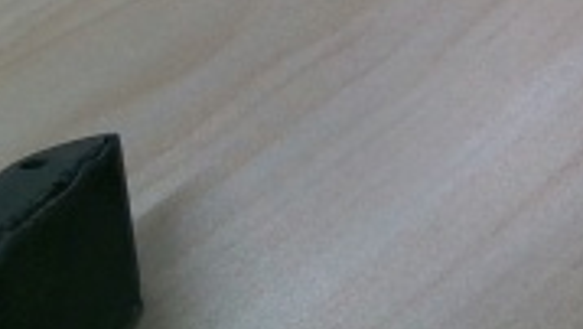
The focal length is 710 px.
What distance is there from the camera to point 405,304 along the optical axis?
0.316 ft

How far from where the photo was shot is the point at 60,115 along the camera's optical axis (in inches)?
4.54

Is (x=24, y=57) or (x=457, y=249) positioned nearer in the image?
(x=457, y=249)

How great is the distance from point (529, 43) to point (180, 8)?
0.058 metres

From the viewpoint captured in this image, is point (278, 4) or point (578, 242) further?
point (278, 4)

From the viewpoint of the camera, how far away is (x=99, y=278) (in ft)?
0.273

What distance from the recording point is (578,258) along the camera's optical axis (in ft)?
0.312

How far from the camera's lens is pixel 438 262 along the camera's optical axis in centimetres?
9.8

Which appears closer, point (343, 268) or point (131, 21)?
point (343, 268)

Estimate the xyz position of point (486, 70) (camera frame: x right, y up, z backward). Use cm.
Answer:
(3.1, 1.5, -10.8)

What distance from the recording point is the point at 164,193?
10.8cm

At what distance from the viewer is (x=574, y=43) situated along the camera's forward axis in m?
0.108

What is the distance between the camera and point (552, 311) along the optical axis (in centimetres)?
9.3

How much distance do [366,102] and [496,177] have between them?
23mm

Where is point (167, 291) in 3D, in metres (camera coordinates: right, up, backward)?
(-0.016, -0.017, -0.102)

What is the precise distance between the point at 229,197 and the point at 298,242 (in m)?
0.012

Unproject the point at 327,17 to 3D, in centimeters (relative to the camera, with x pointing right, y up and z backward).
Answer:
(0.6, 2.4, -11.6)

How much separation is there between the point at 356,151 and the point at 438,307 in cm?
2.6

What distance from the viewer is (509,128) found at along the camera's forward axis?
10.4 centimetres

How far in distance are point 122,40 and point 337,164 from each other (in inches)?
1.65

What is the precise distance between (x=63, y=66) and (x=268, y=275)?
4.9 cm
